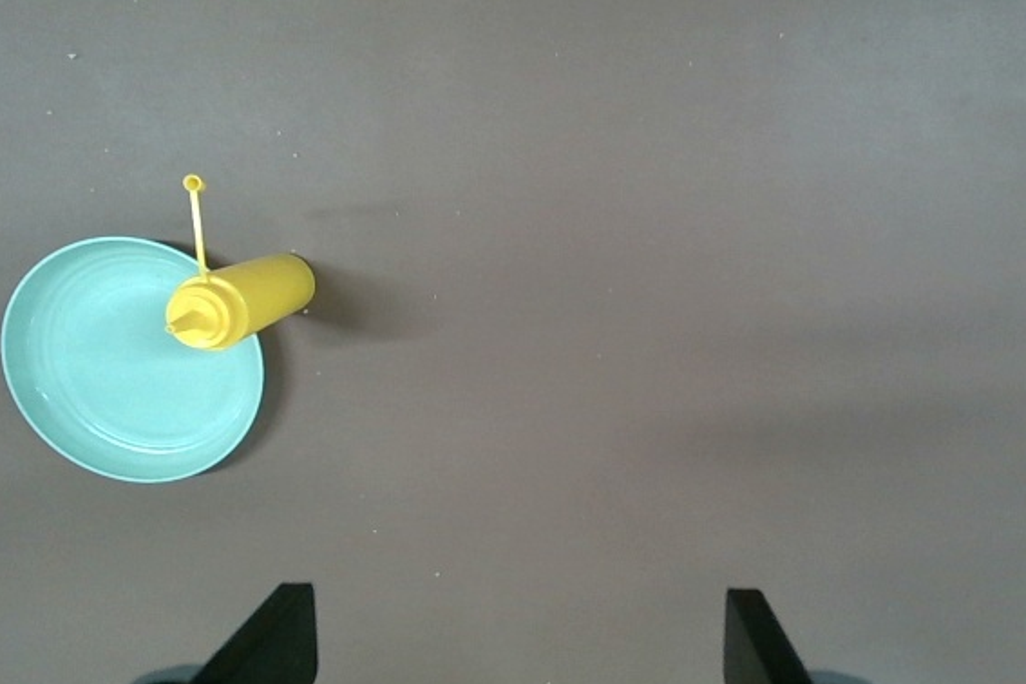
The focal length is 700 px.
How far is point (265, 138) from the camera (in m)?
0.532
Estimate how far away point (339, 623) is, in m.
0.620
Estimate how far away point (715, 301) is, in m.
0.568
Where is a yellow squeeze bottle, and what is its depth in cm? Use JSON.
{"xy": [216, 308], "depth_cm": 41.3}
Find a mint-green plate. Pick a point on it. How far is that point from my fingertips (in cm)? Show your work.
Where the fingertips would meet: pixel (526, 604), depth ~ 16.4 cm
Mint-green plate: pixel (140, 408), depth ~ 56.4 cm
Ahead = object depth - fingertip depth = 56.4 - 16.4 = 40.0 cm
Right of the fingertips ~ -34.0 cm
Down from the fingertips ~ -1.2 cm
Distance = sqrt(ahead**2 + right**2 + down**2) = sqrt(40.0**2 + (-34.0)**2 + (-1.2)**2) = 52.5 cm
